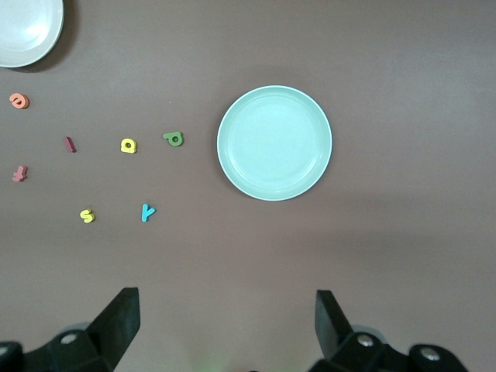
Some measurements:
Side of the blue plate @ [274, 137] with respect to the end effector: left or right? Going by the photo, right.
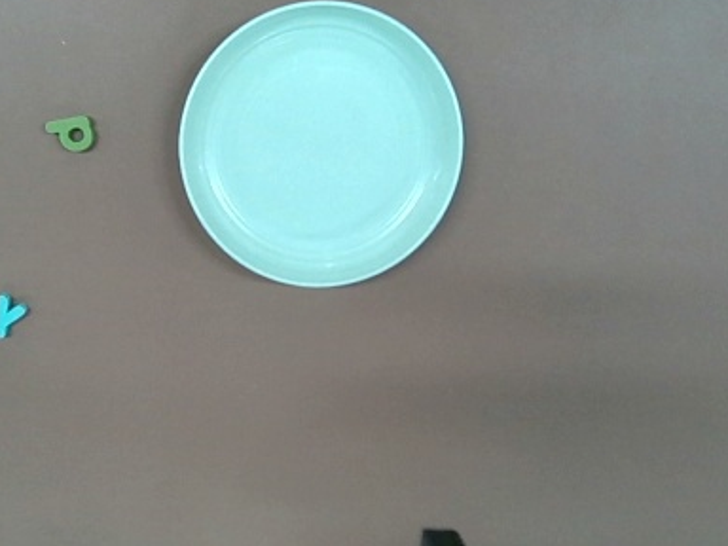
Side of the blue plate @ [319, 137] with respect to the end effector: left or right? Going by the photo, right.
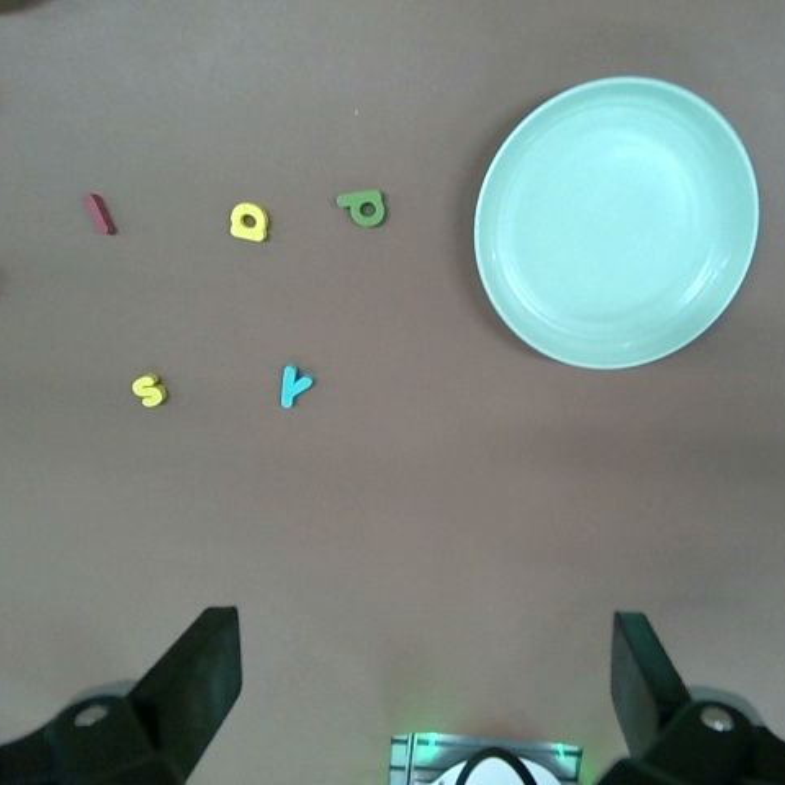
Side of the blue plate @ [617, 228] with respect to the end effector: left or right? Going by the photo, right.
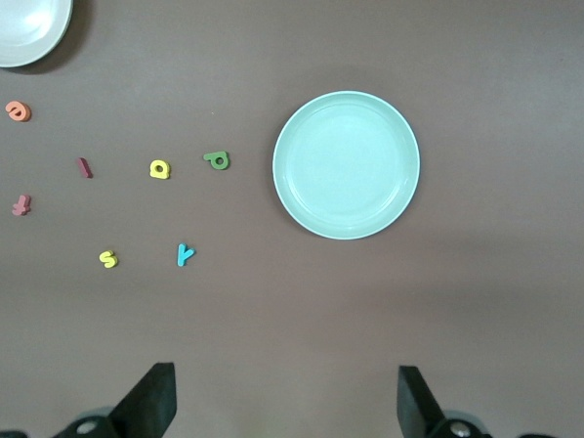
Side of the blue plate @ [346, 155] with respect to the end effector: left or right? Going by the photo, right.
